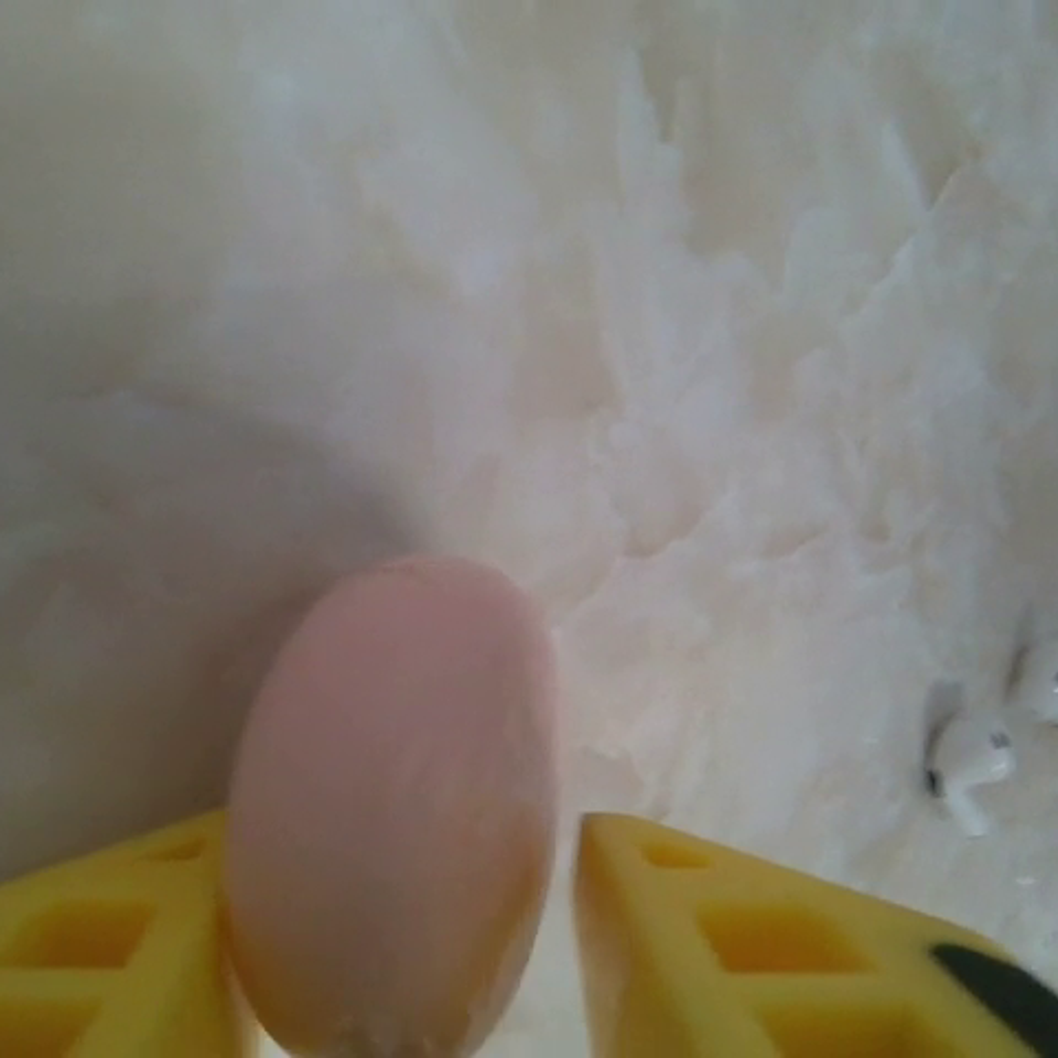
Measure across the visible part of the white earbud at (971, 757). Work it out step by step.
Real size ≈ 2.5 cm
Endpoints: (949, 810), (991, 713)
Size in pixels = √((991 − 949)² + (810 − 713)²) = 106 px
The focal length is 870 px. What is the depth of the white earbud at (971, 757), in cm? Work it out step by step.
Depth = focal length × real size ÷ size in pixels = 870 × 2.5 ÷ 106 = 20.5 cm
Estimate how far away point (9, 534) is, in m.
0.079
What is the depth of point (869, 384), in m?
0.177
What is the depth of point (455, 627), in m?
0.075
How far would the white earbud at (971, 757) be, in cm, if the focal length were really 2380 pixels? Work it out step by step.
Depth = focal length × real size ÷ size in pixels = 2380 × 2.5 ÷ 106 = 56.1 cm
